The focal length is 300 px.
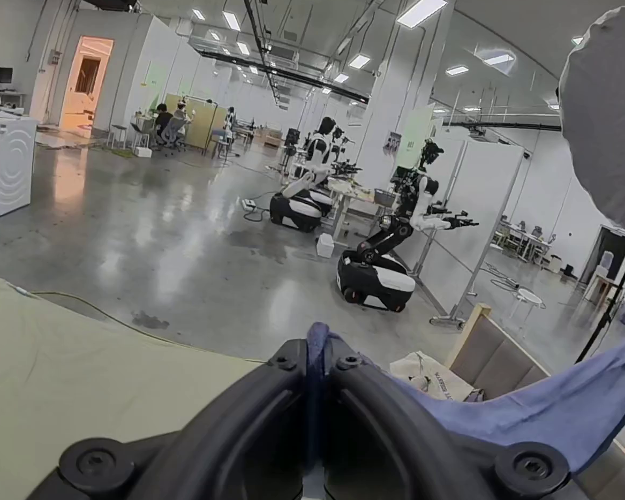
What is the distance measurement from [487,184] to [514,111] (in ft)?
20.457

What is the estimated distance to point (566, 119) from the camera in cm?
80.6

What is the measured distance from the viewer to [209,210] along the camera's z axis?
378.4 centimetres

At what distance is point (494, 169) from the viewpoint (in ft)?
8.152

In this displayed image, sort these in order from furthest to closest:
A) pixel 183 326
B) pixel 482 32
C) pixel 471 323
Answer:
1. pixel 482 32
2. pixel 183 326
3. pixel 471 323

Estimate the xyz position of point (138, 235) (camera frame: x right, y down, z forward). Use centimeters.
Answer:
(-161.3, -9.5, 253.5)

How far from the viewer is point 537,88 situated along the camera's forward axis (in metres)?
5.760

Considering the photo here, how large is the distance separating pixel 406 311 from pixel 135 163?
501.0 cm

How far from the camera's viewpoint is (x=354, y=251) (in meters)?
2.808

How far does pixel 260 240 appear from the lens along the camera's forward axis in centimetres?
339.1

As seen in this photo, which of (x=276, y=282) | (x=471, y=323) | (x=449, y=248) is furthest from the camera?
(x=449, y=248)

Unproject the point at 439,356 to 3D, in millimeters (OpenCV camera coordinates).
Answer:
(1002, 868, 2216)

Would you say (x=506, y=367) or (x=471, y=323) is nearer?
(x=506, y=367)

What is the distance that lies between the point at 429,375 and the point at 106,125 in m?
7.168

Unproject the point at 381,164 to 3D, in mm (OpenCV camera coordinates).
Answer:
(1377, -1676, 5758)

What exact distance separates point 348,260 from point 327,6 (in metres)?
6.373

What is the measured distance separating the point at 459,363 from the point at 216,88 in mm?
7165

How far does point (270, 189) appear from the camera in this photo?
5779 mm

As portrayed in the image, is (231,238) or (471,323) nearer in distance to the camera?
(471,323)

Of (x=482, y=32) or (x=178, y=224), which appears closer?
(x=178, y=224)

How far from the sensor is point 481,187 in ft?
8.686

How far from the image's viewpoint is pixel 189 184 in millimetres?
4529

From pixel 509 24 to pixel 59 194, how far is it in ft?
27.448
